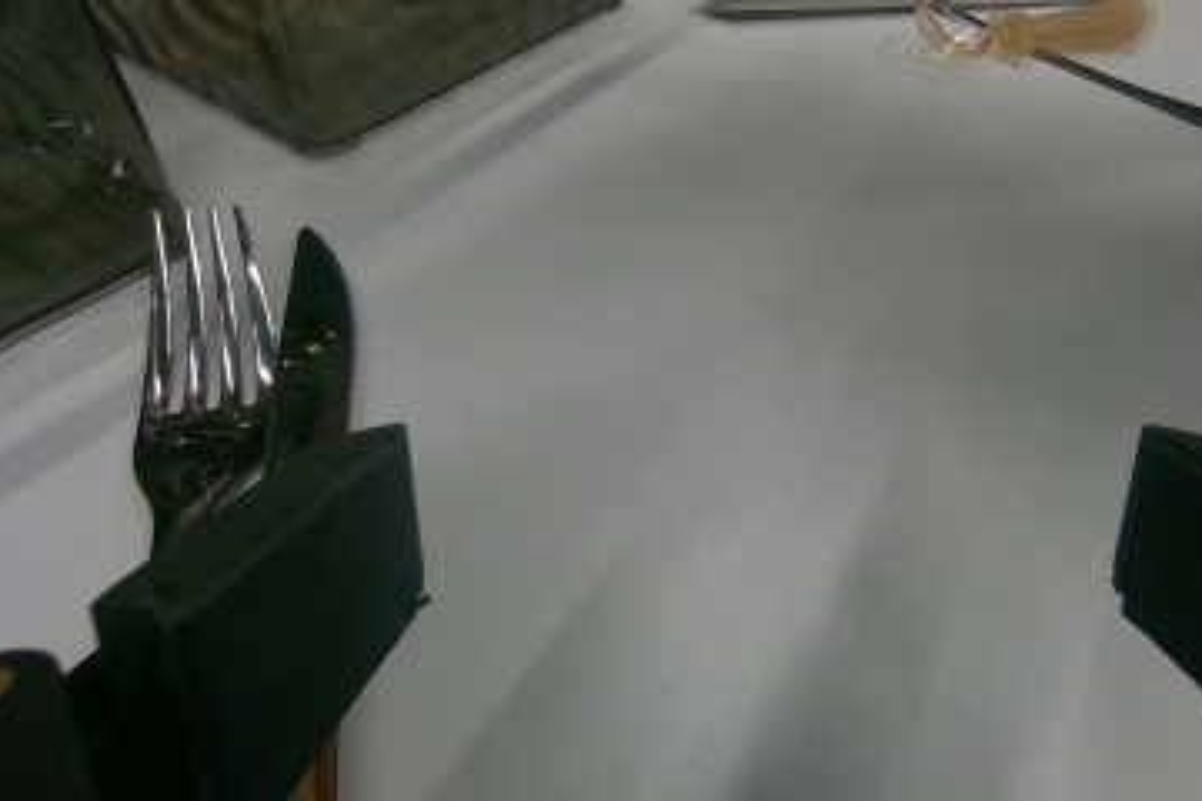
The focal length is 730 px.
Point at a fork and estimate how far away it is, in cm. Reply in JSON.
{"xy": [198, 452], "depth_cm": 13.5}
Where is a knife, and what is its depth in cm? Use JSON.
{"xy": [315, 345], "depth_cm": 15.4}
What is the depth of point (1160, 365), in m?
0.197
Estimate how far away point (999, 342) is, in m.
0.193
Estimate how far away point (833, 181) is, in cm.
22.6
